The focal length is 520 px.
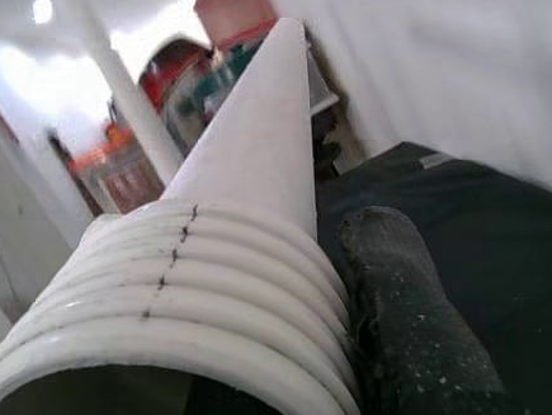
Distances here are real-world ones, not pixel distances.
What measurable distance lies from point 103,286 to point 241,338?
0.022m

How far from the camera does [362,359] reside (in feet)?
0.238

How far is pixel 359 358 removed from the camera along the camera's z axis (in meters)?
0.073

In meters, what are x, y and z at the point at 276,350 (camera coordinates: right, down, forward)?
(0.000, 0.018, 0.066)

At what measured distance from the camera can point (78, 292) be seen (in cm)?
7.2

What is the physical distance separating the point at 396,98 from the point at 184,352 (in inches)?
33.63

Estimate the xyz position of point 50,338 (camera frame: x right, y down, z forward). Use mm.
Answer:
(-29, 17, 67)

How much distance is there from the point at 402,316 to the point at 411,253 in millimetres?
17

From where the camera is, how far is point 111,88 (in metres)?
0.482

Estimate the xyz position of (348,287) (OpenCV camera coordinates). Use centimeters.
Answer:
(1.1, 1.2, 7.9)

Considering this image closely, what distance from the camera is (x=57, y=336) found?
0.067 metres

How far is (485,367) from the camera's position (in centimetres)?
6.7

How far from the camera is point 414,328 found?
0.229 feet

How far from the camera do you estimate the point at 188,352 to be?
0.061m

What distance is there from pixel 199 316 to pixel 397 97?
845 mm

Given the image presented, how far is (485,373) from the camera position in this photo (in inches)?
2.57

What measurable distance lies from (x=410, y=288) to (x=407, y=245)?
18 millimetres

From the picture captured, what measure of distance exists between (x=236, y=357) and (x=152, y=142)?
472mm
